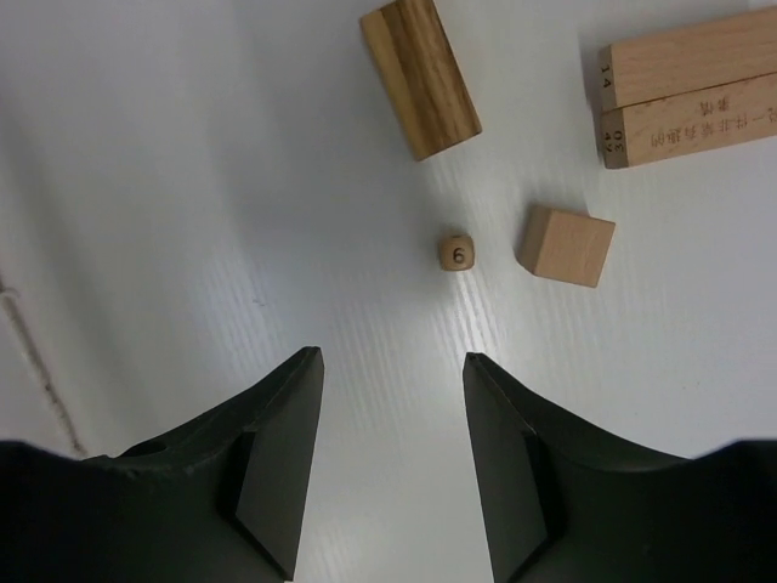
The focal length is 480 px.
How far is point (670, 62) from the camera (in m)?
0.190
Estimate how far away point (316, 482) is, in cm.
26.9
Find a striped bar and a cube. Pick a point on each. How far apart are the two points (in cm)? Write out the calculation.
Striped bar: pixel (418, 74), depth ≈ 19.0 cm
Cube: pixel (568, 244), depth ≈ 20.7 cm
Difference in the image plane ≈ 9.4 cm
Depth difference = 20.7 − 19.0 = 1.7 cm
Total distance = √(difference in the image plane² + depth difference²) = √(9.4² + 1.7²) = 9.6 cm
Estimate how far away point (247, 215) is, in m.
0.232
